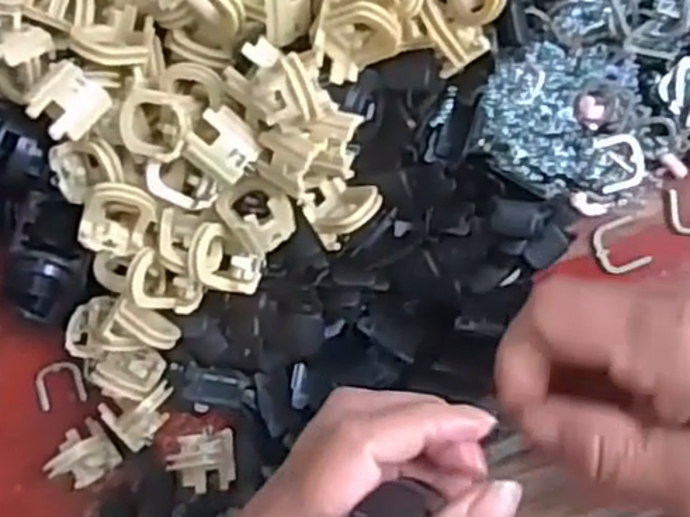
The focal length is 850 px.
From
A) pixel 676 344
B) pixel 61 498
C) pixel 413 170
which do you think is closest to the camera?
pixel 676 344

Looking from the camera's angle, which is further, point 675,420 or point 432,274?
point 432,274

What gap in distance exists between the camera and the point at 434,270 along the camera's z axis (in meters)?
0.303

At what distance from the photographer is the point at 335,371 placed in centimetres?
30.7

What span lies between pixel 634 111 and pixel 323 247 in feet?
0.392

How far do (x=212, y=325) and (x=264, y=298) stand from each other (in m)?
0.028

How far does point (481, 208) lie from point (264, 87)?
0.088 metres

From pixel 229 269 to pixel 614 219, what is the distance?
13.9 centimetres

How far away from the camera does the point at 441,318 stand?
30.6 cm

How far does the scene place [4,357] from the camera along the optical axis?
345 mm

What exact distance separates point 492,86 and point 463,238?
0.176ft

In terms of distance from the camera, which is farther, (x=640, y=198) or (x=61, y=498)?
(x=61, y=498)

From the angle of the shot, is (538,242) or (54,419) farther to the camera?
(54,419)

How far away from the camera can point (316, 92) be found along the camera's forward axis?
0.891 feet

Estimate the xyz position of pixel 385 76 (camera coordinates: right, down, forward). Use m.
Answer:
(0.014, -0.062, 0.292)

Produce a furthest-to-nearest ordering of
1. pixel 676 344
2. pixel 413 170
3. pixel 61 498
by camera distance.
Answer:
1. pixel 61 498
2. pixel 413 170
3. pixel 676 344

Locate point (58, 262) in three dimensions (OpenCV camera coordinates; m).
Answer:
(-0.096, 0.001, 0.291)

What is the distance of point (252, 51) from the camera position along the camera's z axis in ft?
0.875

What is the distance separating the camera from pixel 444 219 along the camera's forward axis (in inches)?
11.84

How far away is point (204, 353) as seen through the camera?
0.324 meters

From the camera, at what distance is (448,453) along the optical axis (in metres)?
0.240

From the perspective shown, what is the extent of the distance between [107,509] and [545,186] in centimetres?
20.7

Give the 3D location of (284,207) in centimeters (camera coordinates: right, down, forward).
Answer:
(-2.0, -1.7, 29.0)
